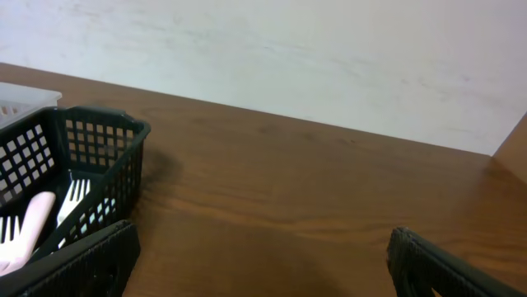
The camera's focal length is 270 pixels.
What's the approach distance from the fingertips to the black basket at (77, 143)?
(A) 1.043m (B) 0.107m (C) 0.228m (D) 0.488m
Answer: C
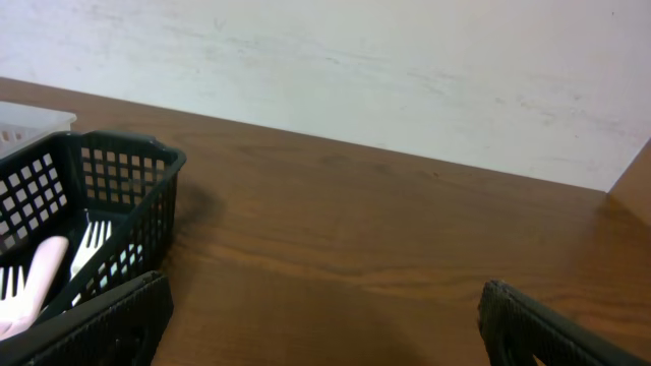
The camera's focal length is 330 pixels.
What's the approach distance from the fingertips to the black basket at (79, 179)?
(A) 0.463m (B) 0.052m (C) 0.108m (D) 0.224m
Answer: D
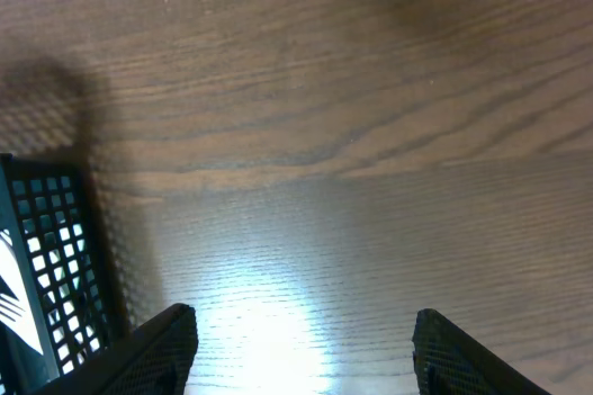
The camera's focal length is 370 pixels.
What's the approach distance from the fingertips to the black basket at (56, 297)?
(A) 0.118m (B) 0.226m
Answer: A
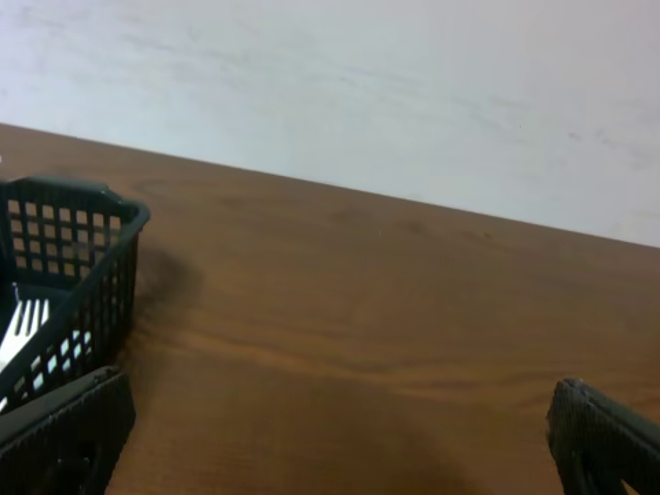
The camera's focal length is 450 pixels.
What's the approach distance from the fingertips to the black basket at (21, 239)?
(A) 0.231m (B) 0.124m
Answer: A
